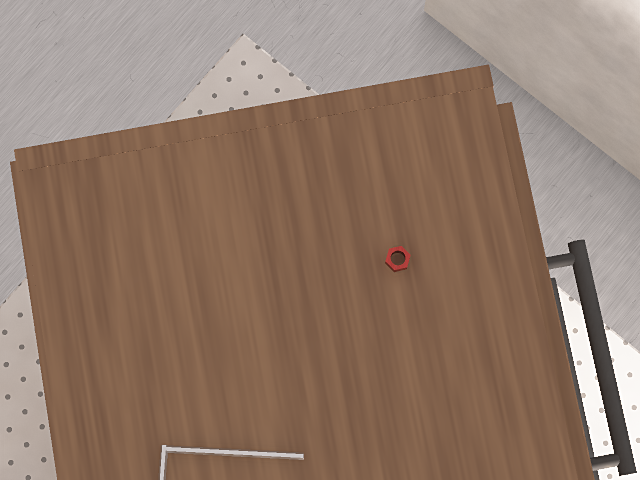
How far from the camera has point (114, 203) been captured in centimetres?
91.0

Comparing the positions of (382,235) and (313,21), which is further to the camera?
(313,21)

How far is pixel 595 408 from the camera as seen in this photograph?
1284 mm

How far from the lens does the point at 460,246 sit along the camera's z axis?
904 mm

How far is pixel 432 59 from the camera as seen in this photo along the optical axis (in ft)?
6.57

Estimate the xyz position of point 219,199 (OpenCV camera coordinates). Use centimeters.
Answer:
(-5.8, -2.3, 91.0)

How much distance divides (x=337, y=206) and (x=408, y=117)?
0.07m

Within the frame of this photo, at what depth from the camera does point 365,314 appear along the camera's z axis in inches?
35.28

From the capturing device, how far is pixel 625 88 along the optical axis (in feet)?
5.76

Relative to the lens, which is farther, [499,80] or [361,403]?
[499,80]

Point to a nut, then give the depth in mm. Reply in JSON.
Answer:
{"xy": [394, 266], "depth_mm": 895}

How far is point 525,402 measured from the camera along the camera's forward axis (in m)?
0.89

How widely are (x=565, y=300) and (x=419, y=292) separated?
43.0 centimetres

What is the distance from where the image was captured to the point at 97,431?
0.88 meters

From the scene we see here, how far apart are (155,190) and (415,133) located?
155 mm

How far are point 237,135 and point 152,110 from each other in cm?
108.8

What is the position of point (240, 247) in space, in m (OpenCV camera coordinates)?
(-0.046, 0.004, 0.904)
